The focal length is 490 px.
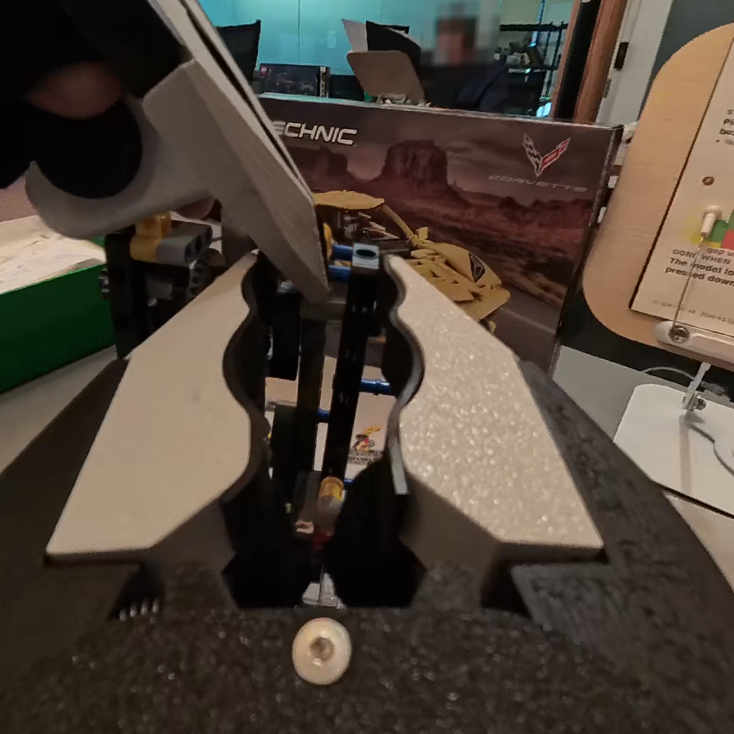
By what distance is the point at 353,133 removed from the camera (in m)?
0.43

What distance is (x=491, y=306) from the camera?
432 mm

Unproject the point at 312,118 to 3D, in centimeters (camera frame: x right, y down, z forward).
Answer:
(-5.5, -24.0, 44.2)

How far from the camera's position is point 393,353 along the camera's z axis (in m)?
0.11

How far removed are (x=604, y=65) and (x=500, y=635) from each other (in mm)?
2723

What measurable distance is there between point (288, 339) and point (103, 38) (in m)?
0.09

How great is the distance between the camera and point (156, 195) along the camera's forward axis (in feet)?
0.36

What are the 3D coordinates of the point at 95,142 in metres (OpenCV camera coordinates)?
(-0.063, -0.052, 0.103)

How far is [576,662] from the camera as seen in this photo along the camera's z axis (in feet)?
0.18

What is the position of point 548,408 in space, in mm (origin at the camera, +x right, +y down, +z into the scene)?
(30, 6, 87)

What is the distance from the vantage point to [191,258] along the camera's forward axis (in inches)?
5.41

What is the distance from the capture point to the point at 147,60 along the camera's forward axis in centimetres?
8.8

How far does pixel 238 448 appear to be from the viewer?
7.7 centimetres

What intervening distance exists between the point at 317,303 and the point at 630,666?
0.10 m

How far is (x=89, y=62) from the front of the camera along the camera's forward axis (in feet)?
0.29
